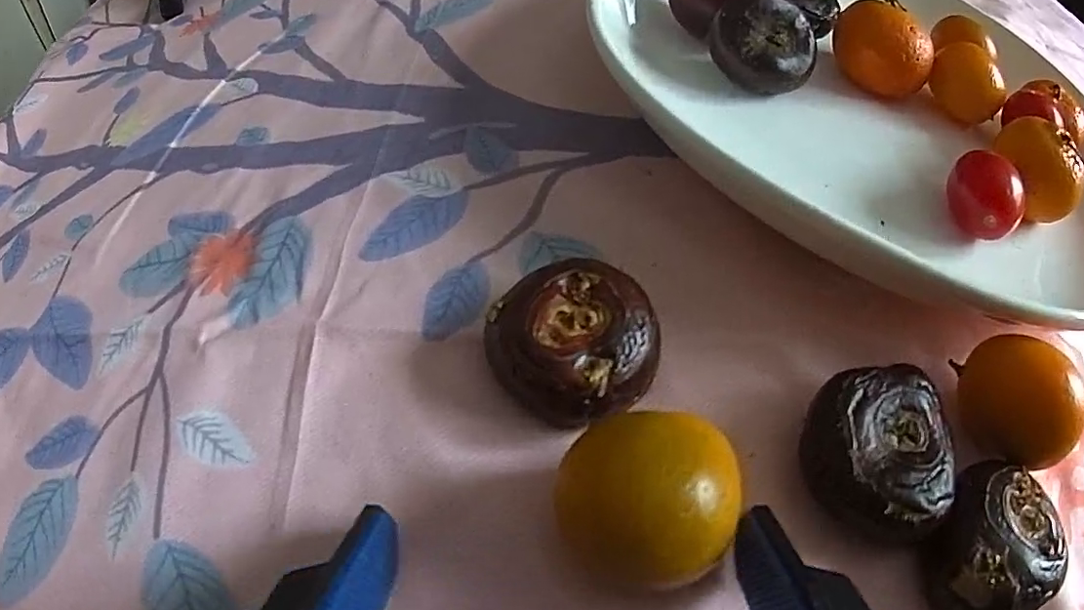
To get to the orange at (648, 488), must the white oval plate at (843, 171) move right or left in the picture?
Left

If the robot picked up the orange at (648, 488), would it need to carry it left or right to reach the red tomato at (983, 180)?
Right

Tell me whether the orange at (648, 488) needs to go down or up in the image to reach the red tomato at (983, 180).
Up

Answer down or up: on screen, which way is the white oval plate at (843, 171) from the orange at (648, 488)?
Up

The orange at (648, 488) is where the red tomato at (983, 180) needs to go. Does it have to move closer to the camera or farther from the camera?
Closer

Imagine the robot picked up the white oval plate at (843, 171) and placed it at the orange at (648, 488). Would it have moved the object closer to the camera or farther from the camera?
Closer

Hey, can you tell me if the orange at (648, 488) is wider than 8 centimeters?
No

